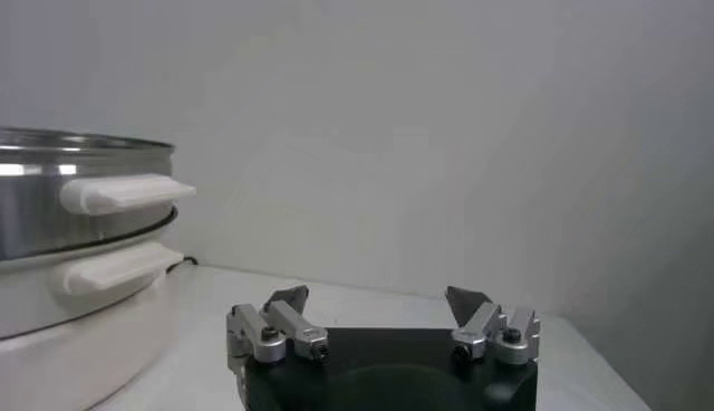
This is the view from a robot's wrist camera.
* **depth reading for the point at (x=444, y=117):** 54.4 cm
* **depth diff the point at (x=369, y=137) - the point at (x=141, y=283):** 23.5 cm
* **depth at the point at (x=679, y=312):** 54.8 cm
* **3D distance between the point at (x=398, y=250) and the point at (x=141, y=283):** 37.1 cm
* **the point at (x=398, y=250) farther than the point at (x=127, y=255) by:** 30.4 cm
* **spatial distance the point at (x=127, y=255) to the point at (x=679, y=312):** 72.6 cm
